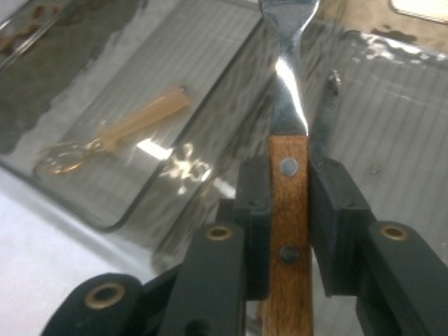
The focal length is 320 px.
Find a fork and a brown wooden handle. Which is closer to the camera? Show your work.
Fork: at (288, 0), depth ≈ 10.5 cm
Brown wooden handle: at (170, 103), depth ≈ 26.8 cm
Depths: 10.5 < 26.8
Closer to the camera: fork
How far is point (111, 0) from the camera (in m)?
0.276
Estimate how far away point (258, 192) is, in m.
0.081
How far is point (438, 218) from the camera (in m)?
0.216
